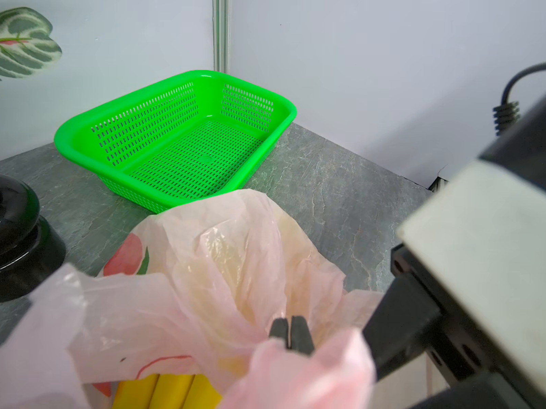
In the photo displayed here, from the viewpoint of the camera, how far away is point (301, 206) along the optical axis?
45.3 cm

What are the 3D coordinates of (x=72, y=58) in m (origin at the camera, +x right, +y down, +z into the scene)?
(-0.380, -0.261, 0.452)

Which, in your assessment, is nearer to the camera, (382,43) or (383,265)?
(383,265)

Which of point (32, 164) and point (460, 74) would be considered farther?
point (460, 74)

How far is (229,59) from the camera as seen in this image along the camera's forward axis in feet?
2.411

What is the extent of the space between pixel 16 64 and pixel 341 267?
0.431 m

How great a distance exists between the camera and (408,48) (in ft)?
1.620

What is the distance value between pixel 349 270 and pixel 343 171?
254 millimetres

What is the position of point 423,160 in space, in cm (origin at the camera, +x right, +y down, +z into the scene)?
(40.7, -11.2, 60.3)

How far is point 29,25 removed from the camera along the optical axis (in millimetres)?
199

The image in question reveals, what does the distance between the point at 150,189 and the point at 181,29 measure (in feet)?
1.697

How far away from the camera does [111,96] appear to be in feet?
1.766

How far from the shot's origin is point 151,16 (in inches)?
20.74

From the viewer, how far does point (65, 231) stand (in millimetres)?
342

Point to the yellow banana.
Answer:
(168,390)

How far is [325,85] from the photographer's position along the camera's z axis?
2.049 feet

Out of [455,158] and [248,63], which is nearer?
[455,158]

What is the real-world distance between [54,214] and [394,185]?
65.5 centimetres
